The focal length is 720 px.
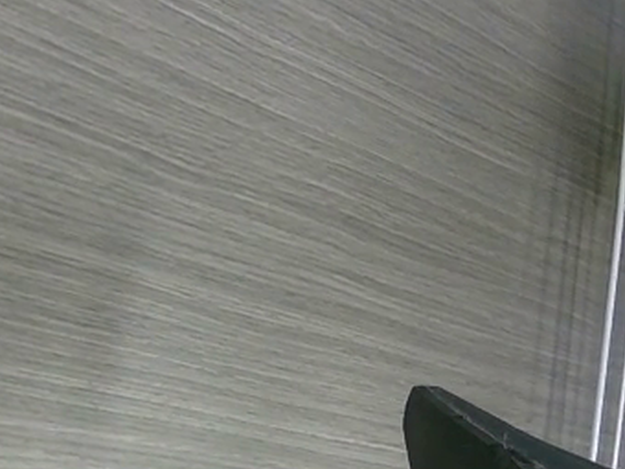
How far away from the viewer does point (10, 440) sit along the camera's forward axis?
244mm

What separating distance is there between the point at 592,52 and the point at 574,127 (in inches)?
1.90

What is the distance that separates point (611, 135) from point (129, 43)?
298 mm

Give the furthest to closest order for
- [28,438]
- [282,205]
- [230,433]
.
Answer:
[282,205] → [230,433] → [28,438]

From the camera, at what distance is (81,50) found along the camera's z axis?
274mm

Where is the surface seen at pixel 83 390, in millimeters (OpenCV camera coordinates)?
(-87, 59, 262)

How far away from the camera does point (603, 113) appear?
1.482 ft

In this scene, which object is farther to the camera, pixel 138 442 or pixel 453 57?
pixel 453 57

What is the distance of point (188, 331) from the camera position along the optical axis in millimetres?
289

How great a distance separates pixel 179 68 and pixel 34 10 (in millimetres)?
61

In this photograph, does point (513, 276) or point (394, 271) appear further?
point (513, 276)

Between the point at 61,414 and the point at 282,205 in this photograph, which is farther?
the point at 282,205

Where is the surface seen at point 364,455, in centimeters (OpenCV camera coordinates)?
(2.4, 10.3, 33.5)

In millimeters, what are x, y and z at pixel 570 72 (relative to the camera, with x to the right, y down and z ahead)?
(143, -89, 438)

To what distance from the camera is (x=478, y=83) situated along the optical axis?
0.396 metres

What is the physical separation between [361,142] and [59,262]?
154 millimetres

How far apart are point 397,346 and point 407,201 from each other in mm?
70

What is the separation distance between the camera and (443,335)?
1.209 feet

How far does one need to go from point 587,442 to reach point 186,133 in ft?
0.955

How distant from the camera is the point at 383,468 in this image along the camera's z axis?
34.0cm

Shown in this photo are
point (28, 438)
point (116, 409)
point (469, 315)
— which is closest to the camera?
point (28, 438)

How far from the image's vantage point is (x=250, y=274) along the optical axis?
30.9 centimetres

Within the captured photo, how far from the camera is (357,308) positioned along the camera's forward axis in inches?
13.36
